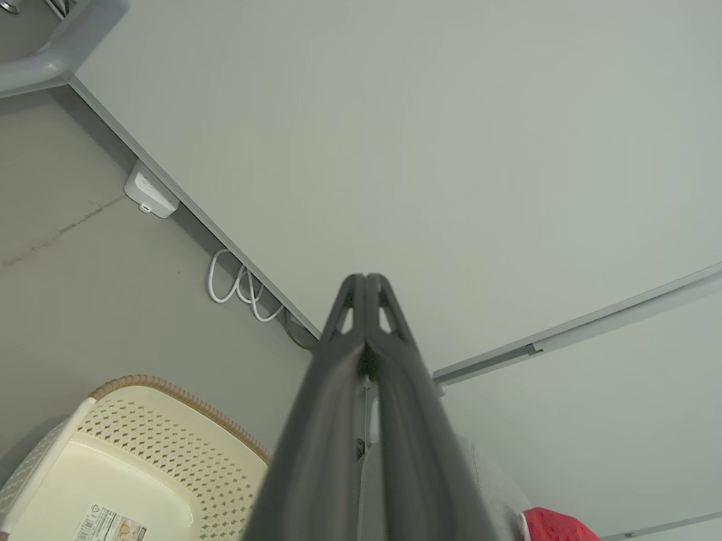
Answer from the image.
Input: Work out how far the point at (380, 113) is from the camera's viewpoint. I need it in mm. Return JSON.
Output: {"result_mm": 588}
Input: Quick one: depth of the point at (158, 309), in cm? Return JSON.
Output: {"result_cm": 64}
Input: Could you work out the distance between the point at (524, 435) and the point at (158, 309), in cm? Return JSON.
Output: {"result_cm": 101}
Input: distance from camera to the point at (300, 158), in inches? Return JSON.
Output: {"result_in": 25}
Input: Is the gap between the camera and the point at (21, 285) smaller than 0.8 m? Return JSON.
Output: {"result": true}
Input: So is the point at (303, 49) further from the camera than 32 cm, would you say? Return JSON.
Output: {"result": true}
